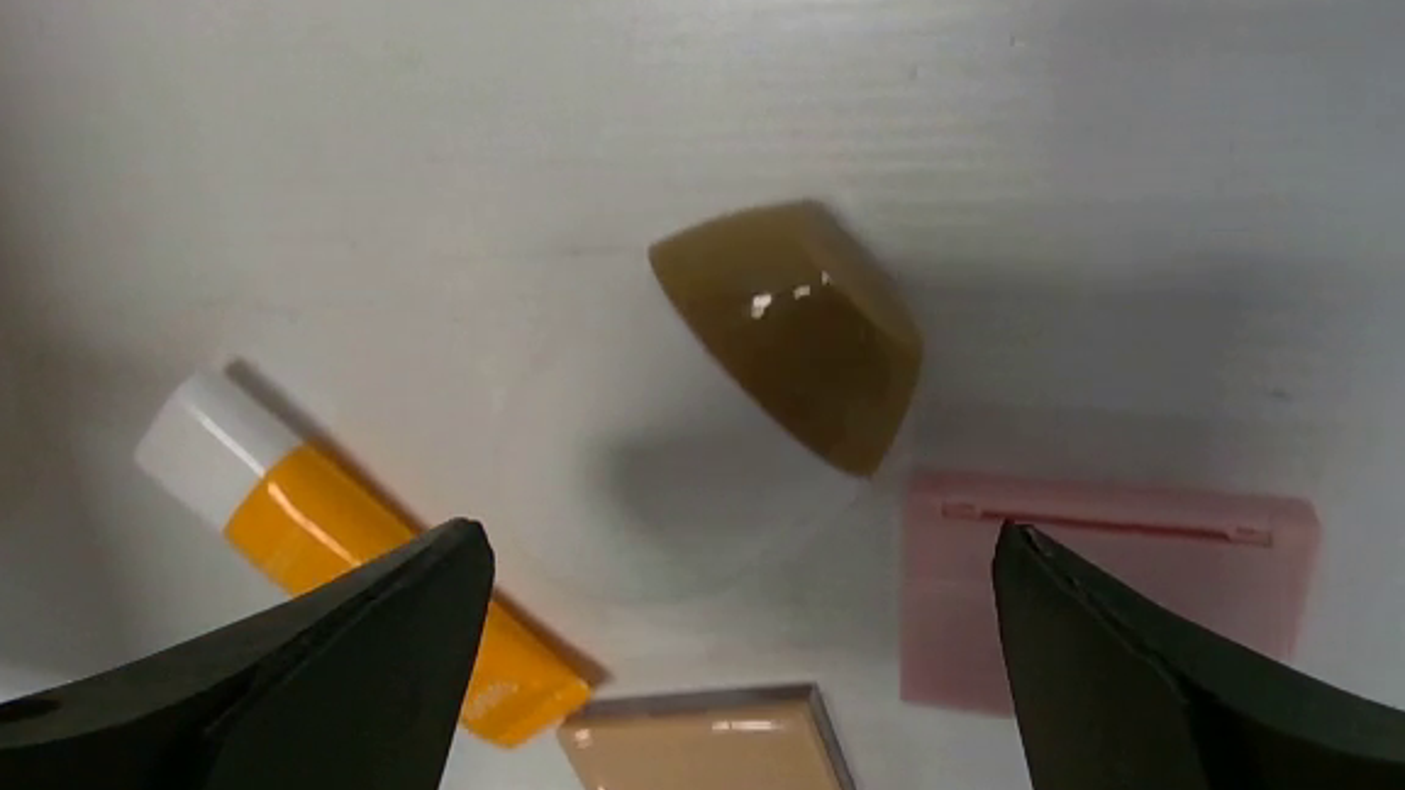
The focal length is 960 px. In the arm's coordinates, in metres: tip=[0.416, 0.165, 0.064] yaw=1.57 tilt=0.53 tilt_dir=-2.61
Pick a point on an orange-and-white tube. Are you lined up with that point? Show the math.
Orange-and-white tube: pixel (235, 464)
Where the gripper would land: (818, 427)
Error right in the picture ≈ -0.131 m
Error up in the picture ≈ -0.018 m
Picture right, in the arm's axes = (cos(yaw), sin(yaw)) = (cos(1.57), sin(1.57)) = (0.001, 1.000)
Picture up, in the arm's axes = (-sin(yaw), cos(yaw)) = (-1.000, 0.001)
Move = error right × picture right + error up × picture up = -0.131 × (0.001, 1.000) + (-0.018) × (-1.000, 0.001) = (0.018, -0.131) m
New position = tip + move = (0.416, 0.165) + (0.018, -0.131) = (0.434, 0.034) m
Distance to move = √(0.018² + (-0.131)²) = 0.132 m
Lined up (within 0.02 m)? 0.132 ≥ 0.02, so no
